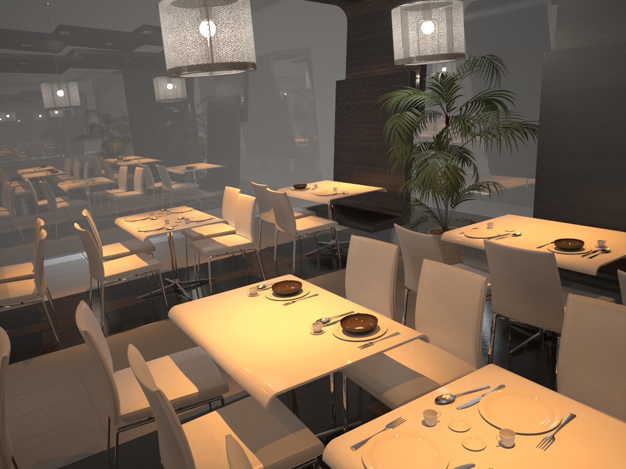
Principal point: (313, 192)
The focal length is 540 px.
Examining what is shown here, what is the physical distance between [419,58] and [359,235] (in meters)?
2.84

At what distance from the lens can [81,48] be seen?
22.4 ft

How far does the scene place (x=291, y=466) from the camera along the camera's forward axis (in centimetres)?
199

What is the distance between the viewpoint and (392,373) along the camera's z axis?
2495mm

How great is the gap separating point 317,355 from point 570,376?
3.35ft

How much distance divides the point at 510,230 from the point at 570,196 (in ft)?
3.00

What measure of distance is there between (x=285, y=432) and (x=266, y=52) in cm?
681

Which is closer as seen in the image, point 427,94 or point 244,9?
point 244,9

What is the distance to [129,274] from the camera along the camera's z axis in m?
4.59

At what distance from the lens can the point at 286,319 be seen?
8.47 feet

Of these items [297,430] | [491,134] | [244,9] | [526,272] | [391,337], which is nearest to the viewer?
[297,430]

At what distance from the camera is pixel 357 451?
1.57 metres

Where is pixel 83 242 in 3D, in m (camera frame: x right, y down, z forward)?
(-1.94, 0.43, 4.57)

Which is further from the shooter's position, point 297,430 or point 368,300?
point 368,300

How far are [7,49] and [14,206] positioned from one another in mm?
1882

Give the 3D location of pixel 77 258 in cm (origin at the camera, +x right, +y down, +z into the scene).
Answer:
(-306, 86, 703)

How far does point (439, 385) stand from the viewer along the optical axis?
2366 millimetres

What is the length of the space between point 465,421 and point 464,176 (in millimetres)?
5848

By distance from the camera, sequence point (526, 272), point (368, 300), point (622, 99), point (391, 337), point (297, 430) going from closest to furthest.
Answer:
1. point (297, 430)
2. point (391, 337)
3. point (526, 272)
4. point (368, 300)
5. point (622, 99)

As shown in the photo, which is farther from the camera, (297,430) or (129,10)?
(129,10)

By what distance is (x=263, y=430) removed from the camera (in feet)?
7.04

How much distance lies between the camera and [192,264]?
20.5ft

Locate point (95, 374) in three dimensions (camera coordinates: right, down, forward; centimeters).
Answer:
(-151, 127, 377)
